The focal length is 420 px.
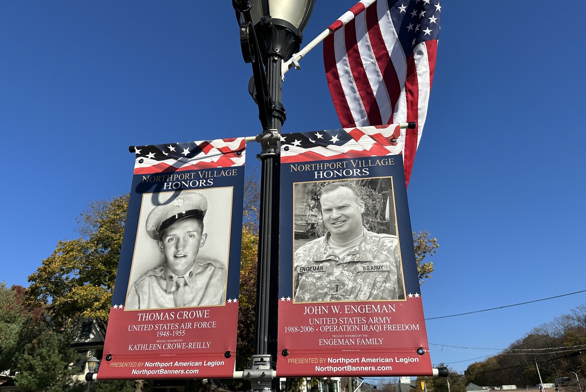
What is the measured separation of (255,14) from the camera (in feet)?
19.2

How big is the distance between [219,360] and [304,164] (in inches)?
96.3

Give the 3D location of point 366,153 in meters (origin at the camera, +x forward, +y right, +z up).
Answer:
(5.18, 0.91, 0.52)

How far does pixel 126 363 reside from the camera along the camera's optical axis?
4422 mm

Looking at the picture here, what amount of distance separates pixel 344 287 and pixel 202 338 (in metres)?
1.59

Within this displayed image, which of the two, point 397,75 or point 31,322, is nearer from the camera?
point 397,75

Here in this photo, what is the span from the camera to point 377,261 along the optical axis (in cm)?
450

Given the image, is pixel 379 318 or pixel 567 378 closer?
pixel 379 318

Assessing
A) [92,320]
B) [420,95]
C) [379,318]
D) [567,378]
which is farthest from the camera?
[567,378]

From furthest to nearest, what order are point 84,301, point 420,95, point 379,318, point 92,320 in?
1. point 92,320
2. point 84,301
3. point 420,95
4. point 379,318

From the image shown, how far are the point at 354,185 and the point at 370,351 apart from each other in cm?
191

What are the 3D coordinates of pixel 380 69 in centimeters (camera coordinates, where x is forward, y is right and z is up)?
(754, 157, 228)

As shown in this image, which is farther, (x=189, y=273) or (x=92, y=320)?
(x=92, y=320)

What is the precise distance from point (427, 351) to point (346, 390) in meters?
75.3

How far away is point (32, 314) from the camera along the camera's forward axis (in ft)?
91.0

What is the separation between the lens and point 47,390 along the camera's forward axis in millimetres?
21694

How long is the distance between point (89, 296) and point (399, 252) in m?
20.6

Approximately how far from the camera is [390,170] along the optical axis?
16.5 feet

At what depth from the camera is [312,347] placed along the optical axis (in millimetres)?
4125

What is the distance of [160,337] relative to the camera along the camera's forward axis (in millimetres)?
4482

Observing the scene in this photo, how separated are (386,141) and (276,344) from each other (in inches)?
107

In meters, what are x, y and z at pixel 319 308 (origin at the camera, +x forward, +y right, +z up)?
(4.31, 0.27, -1.16)

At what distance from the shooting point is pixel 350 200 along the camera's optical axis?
498cm
